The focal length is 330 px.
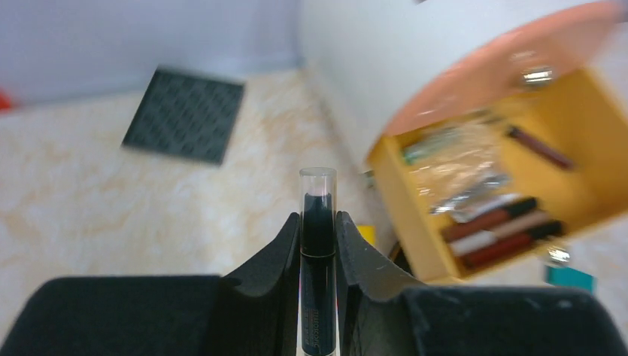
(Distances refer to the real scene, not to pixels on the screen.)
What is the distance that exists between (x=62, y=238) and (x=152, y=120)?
0.572 ft

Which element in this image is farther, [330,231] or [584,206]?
[584,206]

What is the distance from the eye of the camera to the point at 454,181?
1.037 feet

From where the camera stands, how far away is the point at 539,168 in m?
0.33

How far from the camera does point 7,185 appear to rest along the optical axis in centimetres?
40.0

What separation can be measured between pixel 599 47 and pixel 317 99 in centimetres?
31.1

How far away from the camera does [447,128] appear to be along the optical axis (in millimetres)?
323

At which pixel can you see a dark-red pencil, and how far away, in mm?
(541,146), 331 mm

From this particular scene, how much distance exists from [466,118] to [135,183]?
39.3 cm

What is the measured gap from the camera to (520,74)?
23.7 centimetres

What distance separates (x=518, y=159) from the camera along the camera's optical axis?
1.088 feet

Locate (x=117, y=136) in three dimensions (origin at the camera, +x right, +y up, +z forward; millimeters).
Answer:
(-260, 55, 432)

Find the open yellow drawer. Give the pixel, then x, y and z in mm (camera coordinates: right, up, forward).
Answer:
[405,215], at (76, -31, 269)

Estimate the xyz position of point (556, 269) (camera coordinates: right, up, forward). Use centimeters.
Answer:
(29.1, -10.9, 38.1)

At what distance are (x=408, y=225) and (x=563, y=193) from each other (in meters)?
0.18

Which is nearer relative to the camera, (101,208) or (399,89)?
(399,89)

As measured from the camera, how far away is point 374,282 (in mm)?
73

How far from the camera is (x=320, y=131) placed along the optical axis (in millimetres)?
450

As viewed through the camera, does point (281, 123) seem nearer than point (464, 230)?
No

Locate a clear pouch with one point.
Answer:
[462, 159]

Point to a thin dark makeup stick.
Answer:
(318, 197)
